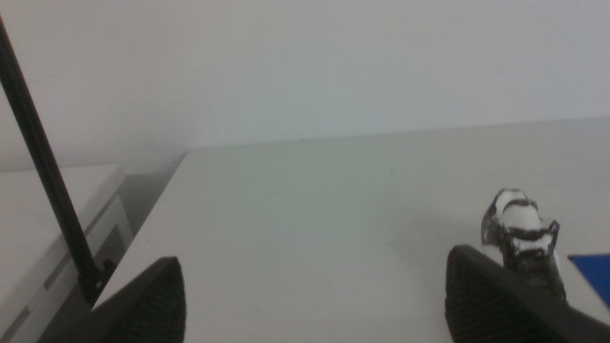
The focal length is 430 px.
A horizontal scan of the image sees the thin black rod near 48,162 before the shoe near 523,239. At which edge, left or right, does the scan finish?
right
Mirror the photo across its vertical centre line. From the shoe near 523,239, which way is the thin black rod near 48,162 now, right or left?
right
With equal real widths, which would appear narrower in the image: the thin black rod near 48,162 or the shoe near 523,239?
the thin black rod
